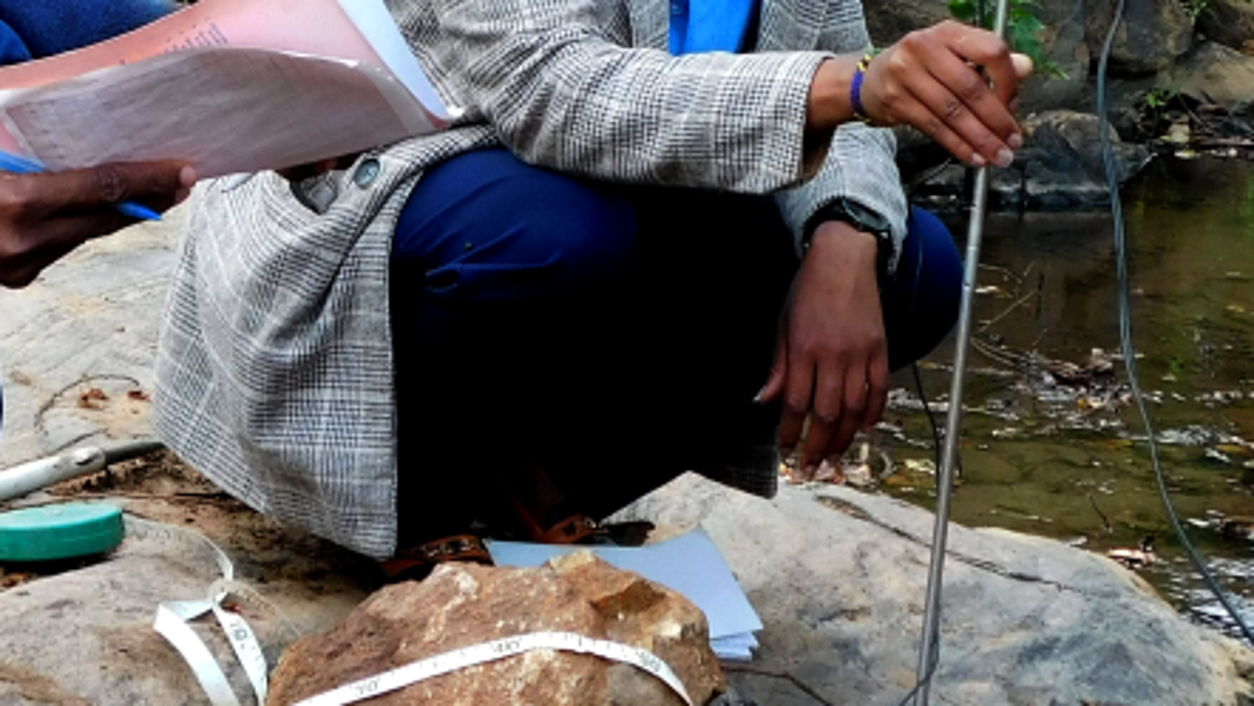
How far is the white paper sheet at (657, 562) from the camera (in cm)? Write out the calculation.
Edge pixels: (485, 542), (753, 653)
Real span ≈ 35.2 cm
Span in the image = √((753 - 485)² + (653 - 542)²) = 290 px
Focal length ≈ 2650 px
Distance from the camera = focal length · real span / span in the image = 2650 · 35.2 / 290 = 321.7 cm
